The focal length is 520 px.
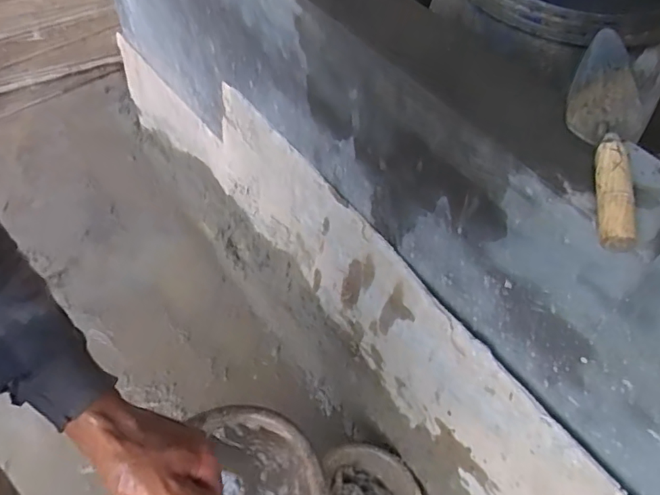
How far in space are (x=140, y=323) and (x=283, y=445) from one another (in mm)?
988

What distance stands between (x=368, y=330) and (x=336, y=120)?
0.445 metres

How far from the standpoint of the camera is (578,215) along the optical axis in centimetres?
53.5

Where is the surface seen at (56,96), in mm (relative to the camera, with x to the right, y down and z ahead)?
(-1081, -602, 2133)

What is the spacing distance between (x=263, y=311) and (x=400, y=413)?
56.2 centimetres

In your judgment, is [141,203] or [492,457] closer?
[492,457]

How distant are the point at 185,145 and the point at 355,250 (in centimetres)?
86.5

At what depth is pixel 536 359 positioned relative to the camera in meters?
0.728

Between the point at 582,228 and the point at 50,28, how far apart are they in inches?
103.41

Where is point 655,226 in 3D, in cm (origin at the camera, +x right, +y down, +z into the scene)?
(33.9, -2.1, 51.7)

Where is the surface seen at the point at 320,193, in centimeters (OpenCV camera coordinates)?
(-1.7, -10.5, 101.0)

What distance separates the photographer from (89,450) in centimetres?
43.2

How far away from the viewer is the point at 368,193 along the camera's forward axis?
0.882 meters

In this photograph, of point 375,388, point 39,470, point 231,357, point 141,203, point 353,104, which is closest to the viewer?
point 353,104

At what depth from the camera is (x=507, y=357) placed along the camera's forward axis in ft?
2.544

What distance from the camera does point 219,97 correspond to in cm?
124.7

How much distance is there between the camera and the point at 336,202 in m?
0.971

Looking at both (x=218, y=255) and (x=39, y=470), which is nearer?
(x=39, y=470)

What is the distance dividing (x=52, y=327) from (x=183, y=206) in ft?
4.379

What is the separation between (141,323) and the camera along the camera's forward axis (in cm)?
154.7

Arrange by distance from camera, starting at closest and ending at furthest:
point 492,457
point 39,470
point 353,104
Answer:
point 353,104 < point 492,457 < point 39,470

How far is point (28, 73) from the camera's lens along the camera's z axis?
2.246 m

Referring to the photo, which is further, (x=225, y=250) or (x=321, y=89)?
(x=225, y=250)
